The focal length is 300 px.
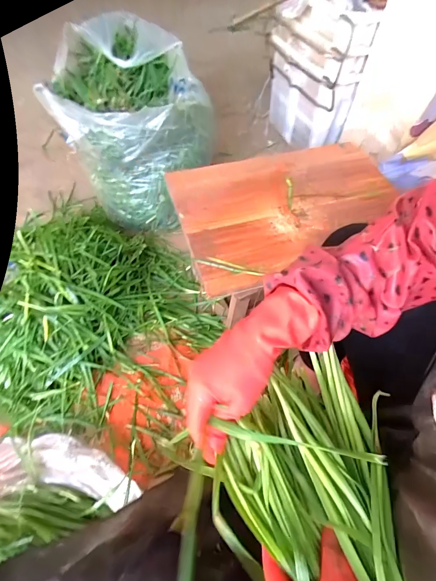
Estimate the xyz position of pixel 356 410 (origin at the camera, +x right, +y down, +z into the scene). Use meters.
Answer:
(0.141, 0.122, 0.307)

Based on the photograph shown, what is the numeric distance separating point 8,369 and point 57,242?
33.2 cm

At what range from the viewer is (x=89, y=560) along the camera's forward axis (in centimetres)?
28.6

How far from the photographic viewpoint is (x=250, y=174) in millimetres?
768

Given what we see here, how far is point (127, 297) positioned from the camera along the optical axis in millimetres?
843

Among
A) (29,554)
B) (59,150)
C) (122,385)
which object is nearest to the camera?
(29,554)

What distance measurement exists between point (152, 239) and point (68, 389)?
56.9 centimetres

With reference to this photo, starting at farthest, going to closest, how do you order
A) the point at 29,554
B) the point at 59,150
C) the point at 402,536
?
the point at 59,150
the point at 29,554
the point at 402,536

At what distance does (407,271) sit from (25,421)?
0.816 meters

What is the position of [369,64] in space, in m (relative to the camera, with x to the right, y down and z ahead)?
(0.490, -0.736, 0.983)

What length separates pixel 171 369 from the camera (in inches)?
31.43

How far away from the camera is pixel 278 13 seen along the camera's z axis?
0.934 metres

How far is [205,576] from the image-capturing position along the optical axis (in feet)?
0.932

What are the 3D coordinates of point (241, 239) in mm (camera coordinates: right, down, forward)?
(51, -114, 672)

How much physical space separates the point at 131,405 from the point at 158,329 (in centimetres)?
21.2

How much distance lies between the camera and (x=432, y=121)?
2.582ft

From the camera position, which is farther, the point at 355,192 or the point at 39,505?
the point at 355,192

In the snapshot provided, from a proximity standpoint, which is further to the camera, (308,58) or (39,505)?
(308,58)

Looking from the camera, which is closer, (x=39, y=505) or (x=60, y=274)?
(x=39, y=505)

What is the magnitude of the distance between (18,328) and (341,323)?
2.439 feet

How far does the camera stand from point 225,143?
1.413m

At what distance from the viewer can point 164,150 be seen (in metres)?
0.905

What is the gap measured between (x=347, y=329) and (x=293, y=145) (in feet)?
4.191
